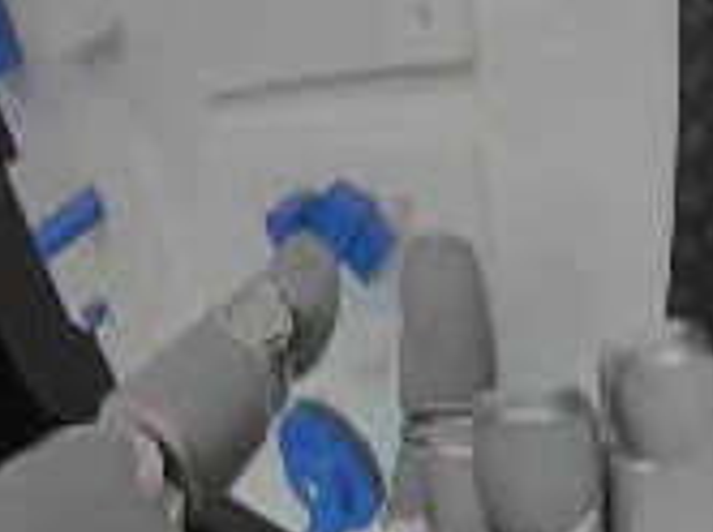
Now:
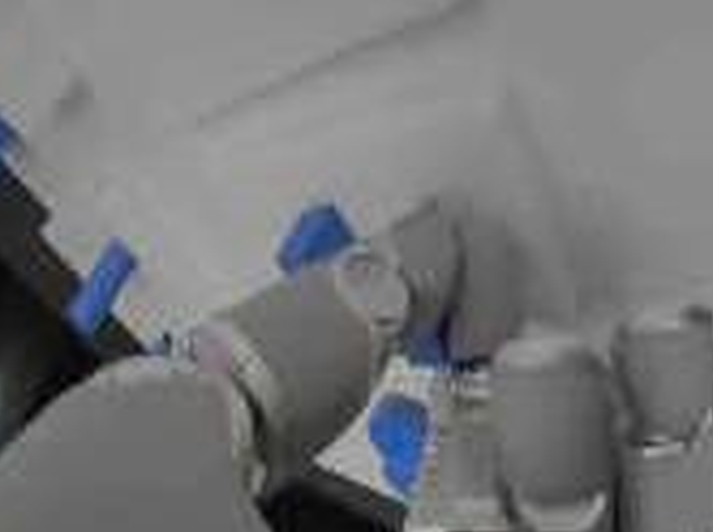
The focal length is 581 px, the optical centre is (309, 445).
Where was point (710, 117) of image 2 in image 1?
[608, 192]
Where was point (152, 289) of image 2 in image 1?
[107, 245]
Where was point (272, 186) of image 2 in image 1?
[254, 173]
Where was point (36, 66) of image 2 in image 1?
[85, 2]
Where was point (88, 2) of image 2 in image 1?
out of view
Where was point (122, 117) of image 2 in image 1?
[143, 75]
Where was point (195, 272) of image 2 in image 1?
[155, 236]
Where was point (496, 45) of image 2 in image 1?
[474, 105]
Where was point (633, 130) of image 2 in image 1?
[554, 191]
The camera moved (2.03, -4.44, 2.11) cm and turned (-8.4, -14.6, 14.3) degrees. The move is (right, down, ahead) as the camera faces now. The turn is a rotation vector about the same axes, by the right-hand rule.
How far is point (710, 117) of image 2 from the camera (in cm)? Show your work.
Match in image 1: (608, 192)
Lens distortion: too large to triangulate
Depth by eye ≈ 7.6 cm
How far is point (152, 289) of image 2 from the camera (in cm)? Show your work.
Match in image 1: (107, 245)
Lens distortion: too large to triangulate
Depth by eye ≈ 28.6 cm
